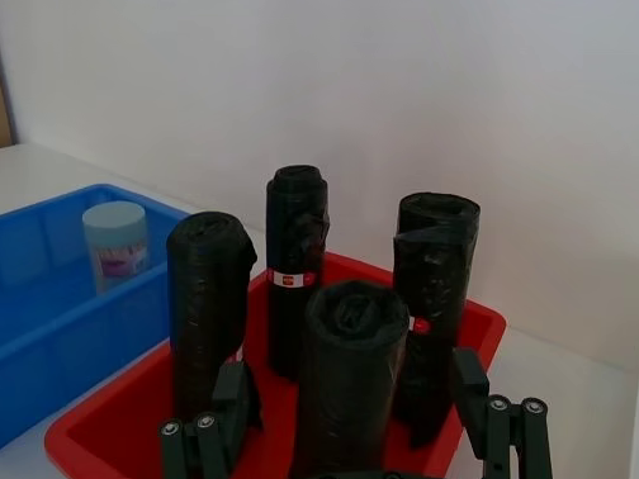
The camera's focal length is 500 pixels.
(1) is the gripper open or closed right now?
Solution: it's open
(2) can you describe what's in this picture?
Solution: a dark gripper reaches over a red bin holding four black plastic rolls, next to a blue bin with a pale-lidded container in it, all on a white surface against a white wall.
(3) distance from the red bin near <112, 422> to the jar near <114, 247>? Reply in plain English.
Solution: approx 17.7 cm
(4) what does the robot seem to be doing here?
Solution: picking or placing black rolls
